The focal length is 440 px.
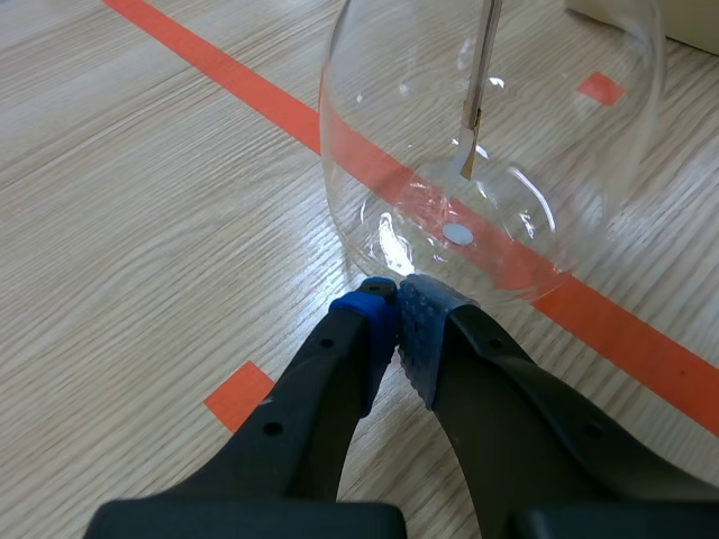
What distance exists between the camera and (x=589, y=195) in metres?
0.177

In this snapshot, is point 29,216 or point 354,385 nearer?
point 354,385

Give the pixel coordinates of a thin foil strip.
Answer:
(472,142)

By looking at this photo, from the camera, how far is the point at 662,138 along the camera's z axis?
0.191 meters

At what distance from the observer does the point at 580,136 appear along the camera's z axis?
7.72 inches

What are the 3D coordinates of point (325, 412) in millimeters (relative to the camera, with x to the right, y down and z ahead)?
(-6, 22, 73)

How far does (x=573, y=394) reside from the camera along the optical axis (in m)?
0.073

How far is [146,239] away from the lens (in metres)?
0.185

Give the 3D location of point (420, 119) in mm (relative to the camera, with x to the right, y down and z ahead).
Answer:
(27, -75, 209)

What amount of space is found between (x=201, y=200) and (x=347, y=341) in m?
0.133

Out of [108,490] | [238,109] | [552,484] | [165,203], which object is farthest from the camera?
[238,109]

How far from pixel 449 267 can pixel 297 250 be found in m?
0.060

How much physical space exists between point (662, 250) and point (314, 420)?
15.2 centimetres

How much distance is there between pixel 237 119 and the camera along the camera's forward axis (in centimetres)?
22.4

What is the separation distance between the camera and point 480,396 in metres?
0.087

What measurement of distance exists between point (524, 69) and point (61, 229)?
236mm

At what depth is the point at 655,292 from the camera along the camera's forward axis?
0.151m

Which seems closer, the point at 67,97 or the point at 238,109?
the point at 238,109
